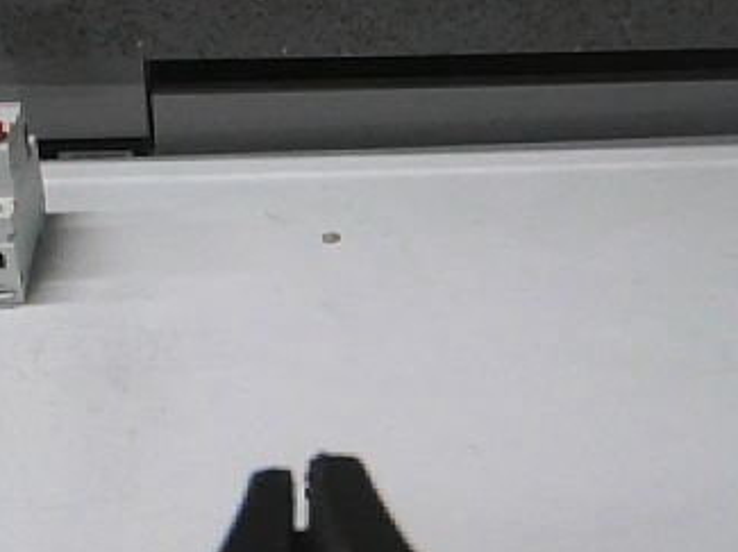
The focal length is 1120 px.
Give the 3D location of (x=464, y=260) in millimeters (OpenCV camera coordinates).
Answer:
(42, -7, 500)

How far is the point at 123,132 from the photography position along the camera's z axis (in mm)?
569

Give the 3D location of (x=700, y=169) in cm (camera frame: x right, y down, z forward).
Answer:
(16.9, -5.5, 58.5)

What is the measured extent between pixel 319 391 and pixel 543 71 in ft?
0.87

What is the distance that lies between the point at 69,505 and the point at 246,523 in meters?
0.28

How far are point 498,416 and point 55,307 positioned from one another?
0.19 metres

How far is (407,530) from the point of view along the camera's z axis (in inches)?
14.09

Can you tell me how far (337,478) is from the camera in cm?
10.8

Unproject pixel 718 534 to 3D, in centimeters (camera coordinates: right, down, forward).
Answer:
(10.9, 8.1, 36.3)

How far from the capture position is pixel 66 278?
0.47m

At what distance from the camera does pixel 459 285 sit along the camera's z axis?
0.48 metres

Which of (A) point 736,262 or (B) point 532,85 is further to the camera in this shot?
(B) point 532,85

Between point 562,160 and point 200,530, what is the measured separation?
1.036ft

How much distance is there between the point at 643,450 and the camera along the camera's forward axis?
1.299ft

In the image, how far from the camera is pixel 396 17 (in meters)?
0.55

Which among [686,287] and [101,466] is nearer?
[101,466]

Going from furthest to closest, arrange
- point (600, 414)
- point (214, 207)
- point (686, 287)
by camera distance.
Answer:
point (214, 207) → point (686, 287) → point (600, 414)

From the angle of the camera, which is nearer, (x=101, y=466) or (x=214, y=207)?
(x=101, y=466)

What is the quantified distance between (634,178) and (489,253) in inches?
4.42

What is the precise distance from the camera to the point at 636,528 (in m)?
0.36

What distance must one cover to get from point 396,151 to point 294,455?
0.25 meters

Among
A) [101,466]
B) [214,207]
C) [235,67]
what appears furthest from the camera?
[235,67]

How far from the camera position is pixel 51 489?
1.202 ft
